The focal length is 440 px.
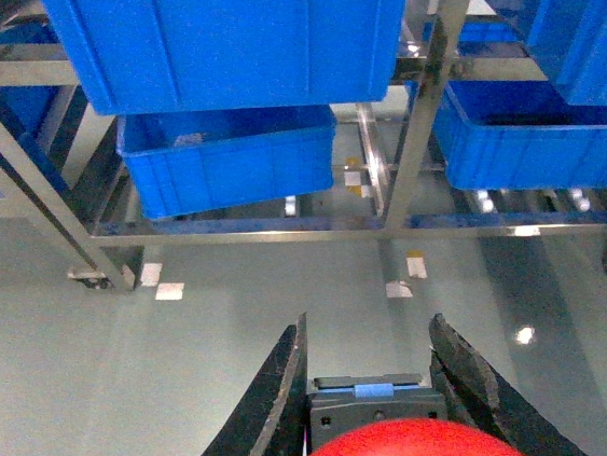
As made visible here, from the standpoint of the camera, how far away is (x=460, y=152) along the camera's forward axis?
931 millimetres

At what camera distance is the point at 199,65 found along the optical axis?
434 mm

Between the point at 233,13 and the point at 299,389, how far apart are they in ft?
1.291

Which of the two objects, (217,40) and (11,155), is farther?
(11,155)

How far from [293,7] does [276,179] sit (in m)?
0.554

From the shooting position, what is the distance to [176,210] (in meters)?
0.936

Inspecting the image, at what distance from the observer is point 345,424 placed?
0.085 metres

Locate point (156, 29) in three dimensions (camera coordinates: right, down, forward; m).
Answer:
(-0.130, -0.177, 0.402)

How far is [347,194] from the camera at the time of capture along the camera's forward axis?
1.319m

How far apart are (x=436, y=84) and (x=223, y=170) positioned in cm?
45.6

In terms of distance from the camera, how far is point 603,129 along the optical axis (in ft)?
2.846

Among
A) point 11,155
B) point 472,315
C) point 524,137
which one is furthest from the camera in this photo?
point 472,315

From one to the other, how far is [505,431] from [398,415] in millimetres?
27

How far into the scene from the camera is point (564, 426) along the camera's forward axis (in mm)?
915

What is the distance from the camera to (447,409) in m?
0.082

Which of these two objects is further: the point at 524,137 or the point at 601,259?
the point at 601,259

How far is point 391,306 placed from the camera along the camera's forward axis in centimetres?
110.2

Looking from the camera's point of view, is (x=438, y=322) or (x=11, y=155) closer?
(x=438, y=322)

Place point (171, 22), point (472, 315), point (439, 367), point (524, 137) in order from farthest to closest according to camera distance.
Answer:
point (472, 315), point (524, 137), point (171, 22), point (439, 367)

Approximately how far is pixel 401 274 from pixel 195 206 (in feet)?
1.845

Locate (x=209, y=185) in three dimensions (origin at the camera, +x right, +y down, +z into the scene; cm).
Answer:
(-19.3, -8.7, 91.5)

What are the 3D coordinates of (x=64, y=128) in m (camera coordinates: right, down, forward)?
(-0.509, -0.211, 0.965)

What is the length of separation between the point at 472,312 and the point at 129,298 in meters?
0.879
